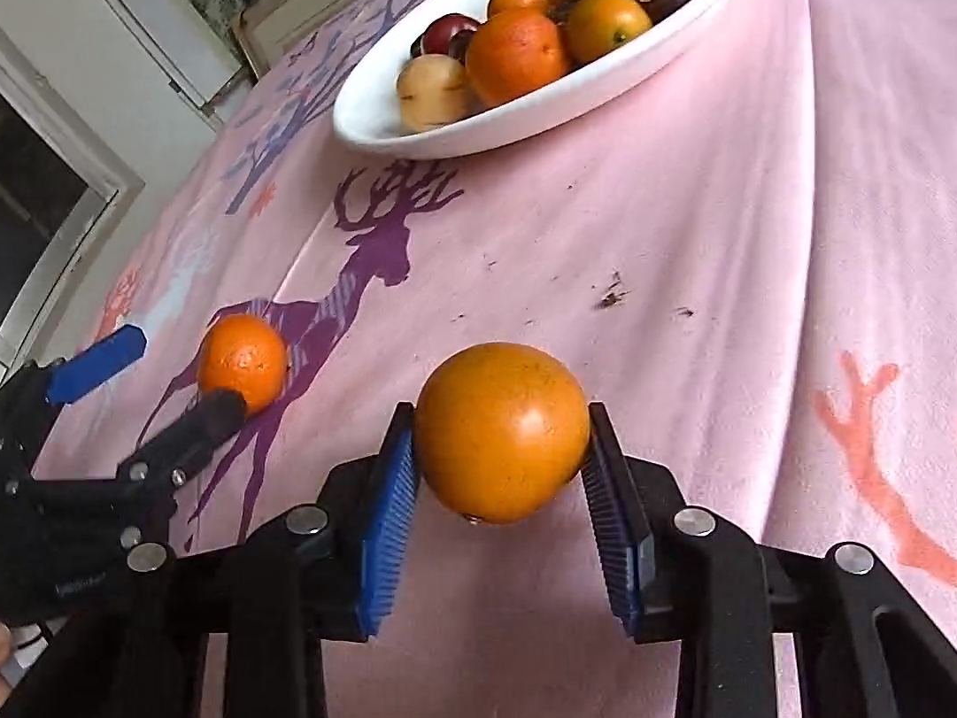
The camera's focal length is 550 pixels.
Were the two exactly the same model, which would appear bigger in this gripper's view, the smooth orange fruit at (501, 414) or the pale yellow fruit at (433, 87)?

the smooth orange fruit

With a depth crop keeping only points farther than some threshold, which of the pale yellow fruit at (433, 87) or the smooth orange fruit at (501, 414) could be kept while the other is removed?

the pale yellow fruit

